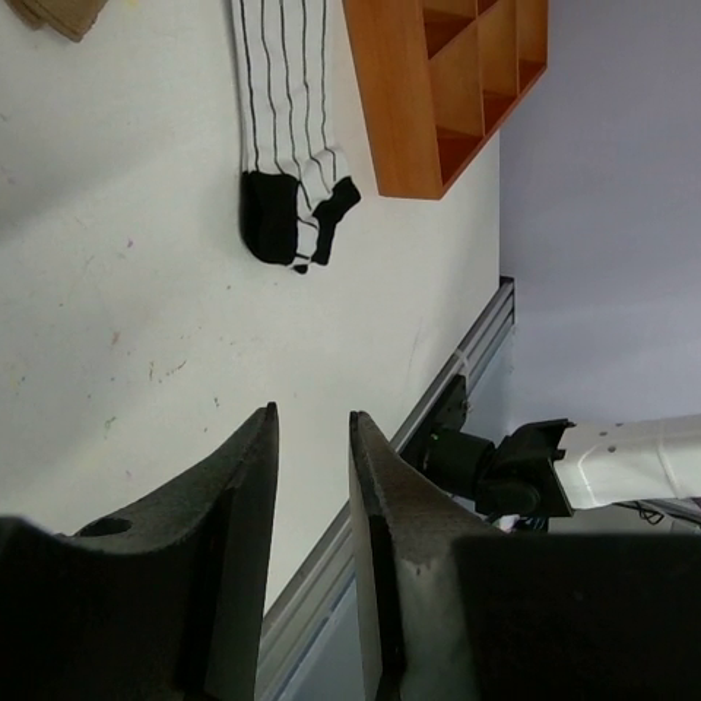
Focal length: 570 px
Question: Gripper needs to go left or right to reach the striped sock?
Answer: Left.

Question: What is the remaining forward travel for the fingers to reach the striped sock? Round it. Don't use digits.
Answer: Nineteen centimetres.

